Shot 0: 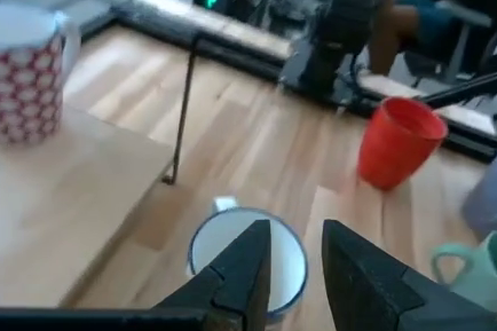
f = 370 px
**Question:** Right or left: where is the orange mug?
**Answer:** right

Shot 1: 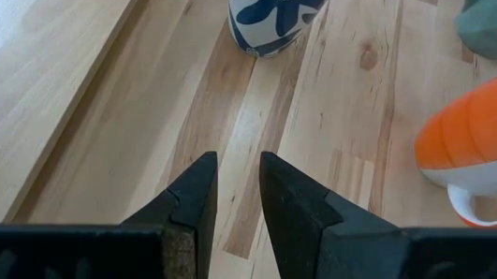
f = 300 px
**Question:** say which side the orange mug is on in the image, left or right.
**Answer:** right

